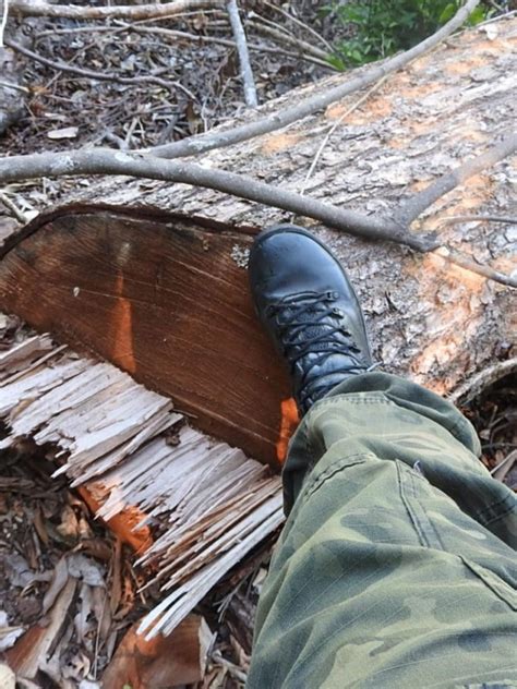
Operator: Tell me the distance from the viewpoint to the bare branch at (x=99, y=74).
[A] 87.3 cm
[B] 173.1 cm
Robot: B
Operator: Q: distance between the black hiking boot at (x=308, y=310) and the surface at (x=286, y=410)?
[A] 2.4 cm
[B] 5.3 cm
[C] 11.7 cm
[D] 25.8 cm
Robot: C
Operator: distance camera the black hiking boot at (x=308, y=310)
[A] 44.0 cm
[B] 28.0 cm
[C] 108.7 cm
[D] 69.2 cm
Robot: C
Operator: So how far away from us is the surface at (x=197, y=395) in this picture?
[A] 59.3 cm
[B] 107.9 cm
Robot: B
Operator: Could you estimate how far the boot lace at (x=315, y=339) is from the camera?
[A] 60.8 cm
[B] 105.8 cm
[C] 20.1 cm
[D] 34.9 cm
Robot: B
